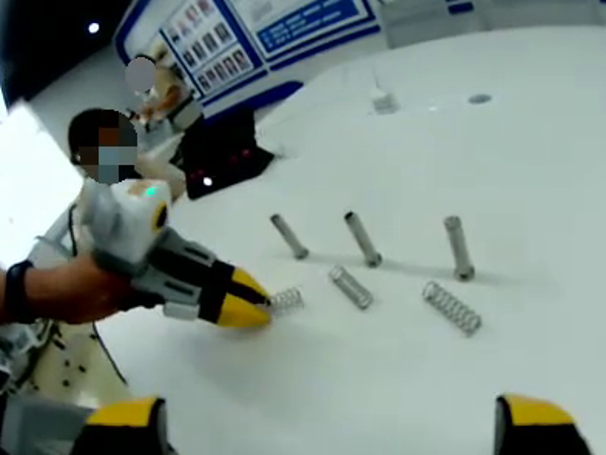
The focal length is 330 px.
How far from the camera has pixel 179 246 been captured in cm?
29.9

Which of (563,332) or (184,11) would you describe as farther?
(184,11)

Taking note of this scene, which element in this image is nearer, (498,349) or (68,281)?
(498,349)

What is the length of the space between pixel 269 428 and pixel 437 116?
46.5cm

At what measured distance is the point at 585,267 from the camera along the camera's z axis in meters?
0.17

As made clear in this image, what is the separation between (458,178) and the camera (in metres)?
0.32

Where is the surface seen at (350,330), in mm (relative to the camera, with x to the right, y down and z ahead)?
(38, 82, 247)

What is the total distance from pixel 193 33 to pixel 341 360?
3.56m

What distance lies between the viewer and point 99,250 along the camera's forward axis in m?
0.23

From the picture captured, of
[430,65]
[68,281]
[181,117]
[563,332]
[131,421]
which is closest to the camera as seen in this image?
[131,421]

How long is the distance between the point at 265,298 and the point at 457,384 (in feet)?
0.63

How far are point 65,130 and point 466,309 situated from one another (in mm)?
4624

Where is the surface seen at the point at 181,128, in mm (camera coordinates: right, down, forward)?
(-948, -767, 2304)

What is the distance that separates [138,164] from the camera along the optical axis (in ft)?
3.23

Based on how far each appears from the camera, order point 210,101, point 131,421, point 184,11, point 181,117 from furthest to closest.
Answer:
point 210,101 > point 184,11 > point 181,117 > point 131,421

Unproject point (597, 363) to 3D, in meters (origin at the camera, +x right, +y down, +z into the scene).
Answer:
(0.176, 0.080, 0.121)

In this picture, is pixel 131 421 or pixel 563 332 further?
pixel 563 332

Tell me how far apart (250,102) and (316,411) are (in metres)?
3.39

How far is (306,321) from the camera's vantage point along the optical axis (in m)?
0.28

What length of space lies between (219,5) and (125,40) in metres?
1.98

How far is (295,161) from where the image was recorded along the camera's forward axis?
57.1cm

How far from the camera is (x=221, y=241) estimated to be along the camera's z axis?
1.589ft

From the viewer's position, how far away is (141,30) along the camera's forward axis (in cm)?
308.7
